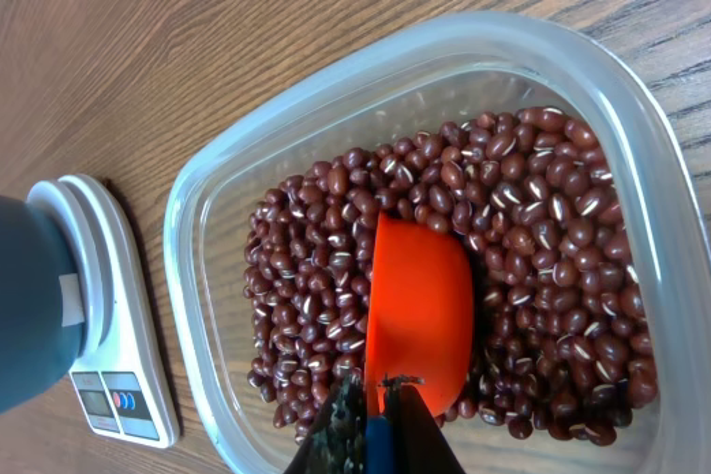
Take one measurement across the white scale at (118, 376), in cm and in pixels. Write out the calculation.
Physical span ≈ 21.6 cm
Edges: (70, 175), (135, 441)
Apparent span = √((135 - 70)² + (441 - 175)²) = 274 px
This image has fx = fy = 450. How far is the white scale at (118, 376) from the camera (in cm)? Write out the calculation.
Depth = focal length × physical span / apparent span = 450 × 21.6 / 274 = 35.5 cm
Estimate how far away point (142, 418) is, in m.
0.331
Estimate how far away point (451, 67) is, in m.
0.091
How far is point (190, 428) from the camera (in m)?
0.324
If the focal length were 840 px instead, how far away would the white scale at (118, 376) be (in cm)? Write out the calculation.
Depth = focal length × physical span / apparent span = 840 × 21.6 / 274 = 66.2 cm
